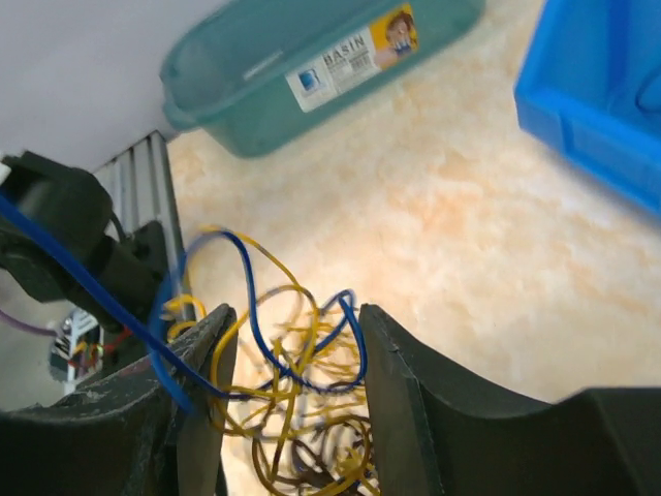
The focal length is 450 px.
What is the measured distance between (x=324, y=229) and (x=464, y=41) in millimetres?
241

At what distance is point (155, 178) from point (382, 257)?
1.143 feet

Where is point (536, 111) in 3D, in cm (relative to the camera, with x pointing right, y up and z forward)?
(12.7, 8.4, 28.0)

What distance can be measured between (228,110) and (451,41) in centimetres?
22.8

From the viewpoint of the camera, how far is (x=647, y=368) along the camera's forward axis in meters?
0.219

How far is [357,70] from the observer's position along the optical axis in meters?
0.416

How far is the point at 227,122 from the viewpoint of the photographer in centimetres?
41.2

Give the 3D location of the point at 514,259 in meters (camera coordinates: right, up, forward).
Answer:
(0.114, -0.007, 0.282)

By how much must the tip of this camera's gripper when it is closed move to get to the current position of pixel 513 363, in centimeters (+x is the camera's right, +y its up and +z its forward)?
(10.9, -4.1, 9.7)

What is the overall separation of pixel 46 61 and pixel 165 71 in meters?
0.158

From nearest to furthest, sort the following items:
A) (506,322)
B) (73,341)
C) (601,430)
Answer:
(601,430)
(506,322)
(73,341)

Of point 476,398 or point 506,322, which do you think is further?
point 506,322

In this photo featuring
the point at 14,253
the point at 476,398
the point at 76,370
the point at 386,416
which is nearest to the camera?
the point at 476,398

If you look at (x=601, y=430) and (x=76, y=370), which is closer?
(x=601, y=430)

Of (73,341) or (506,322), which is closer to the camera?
(506,322)

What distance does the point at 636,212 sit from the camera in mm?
267

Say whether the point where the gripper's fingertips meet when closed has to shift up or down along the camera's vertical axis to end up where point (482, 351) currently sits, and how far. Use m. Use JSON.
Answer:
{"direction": "down", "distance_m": 0.037}

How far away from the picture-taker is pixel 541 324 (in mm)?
252

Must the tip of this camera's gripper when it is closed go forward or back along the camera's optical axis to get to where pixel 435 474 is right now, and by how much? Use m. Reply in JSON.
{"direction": "back", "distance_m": 0.082}

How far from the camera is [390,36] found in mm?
401

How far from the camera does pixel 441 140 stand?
1.223 ft

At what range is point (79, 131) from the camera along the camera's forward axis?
0.592 metres

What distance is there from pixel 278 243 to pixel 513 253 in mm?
187

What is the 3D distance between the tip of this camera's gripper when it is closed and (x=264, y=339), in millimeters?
188

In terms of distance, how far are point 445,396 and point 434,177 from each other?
0.294 meters

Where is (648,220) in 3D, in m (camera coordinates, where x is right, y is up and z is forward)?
(0.182, 0.016, 0.262)

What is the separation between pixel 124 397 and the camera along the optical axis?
73mm
